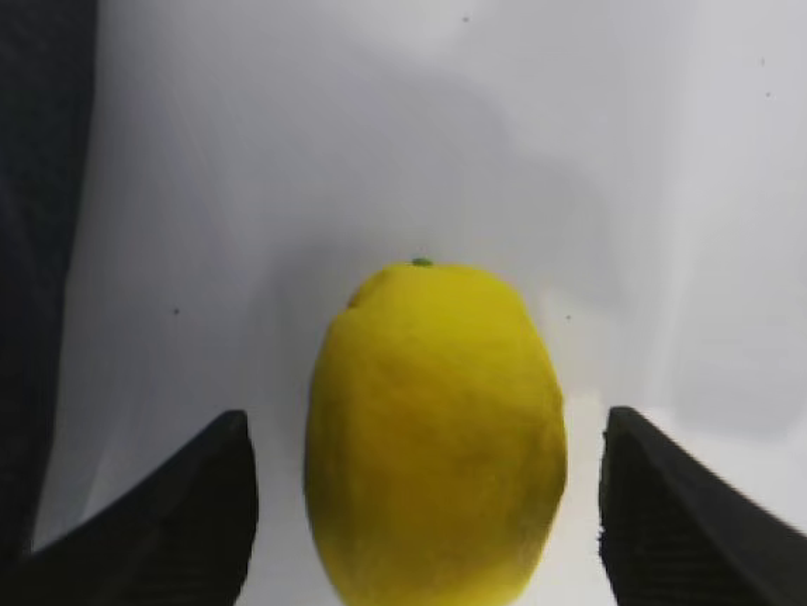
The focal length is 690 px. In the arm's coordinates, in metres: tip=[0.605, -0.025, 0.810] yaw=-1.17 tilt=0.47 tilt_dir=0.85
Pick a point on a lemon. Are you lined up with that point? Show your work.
Lemon: pixel (435, 450)
Where the gripper would land: (424, 457)
Error right in the picture ≈ 0.005 m
Error up in the picture ≈ 0.004 m
Picture right, in the arm's axes = (cos(yaw), sin(yaw)) = (cos(-1.17), sin(-1.17)) = (0.390, -0.921)
Picture up, in the arm's axes = (-sin(yaw), cos(yaw)) = (0.921, 0.390)
Move = error right × picture right + error up × picture up = 0.005 × (0.390, -0.921) + 0.004 × (0.921, 0.390) = (0.006, -0.003) m
Target = tip + move = (0.605, -0.025) + (0.006, -0.003) = (0.611, -0.028) m
Distance to move = √(0.006² + (-0.003)²) = 0.007 m
Lined up (within 0.02 m)? 0.007 < 0.02, so yes
